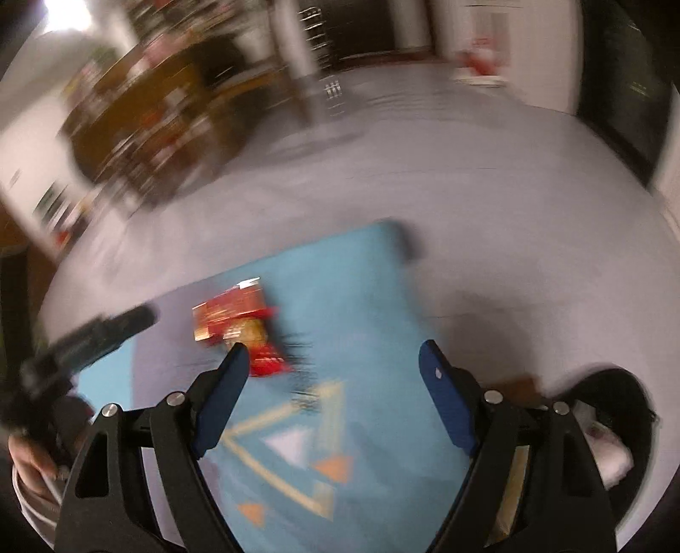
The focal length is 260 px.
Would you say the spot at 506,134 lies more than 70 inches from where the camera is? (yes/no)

No

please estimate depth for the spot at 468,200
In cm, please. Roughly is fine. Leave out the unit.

76

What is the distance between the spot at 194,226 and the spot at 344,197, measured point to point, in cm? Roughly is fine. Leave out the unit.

70

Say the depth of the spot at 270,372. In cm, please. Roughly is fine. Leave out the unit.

24

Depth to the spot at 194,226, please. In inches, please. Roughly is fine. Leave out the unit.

42

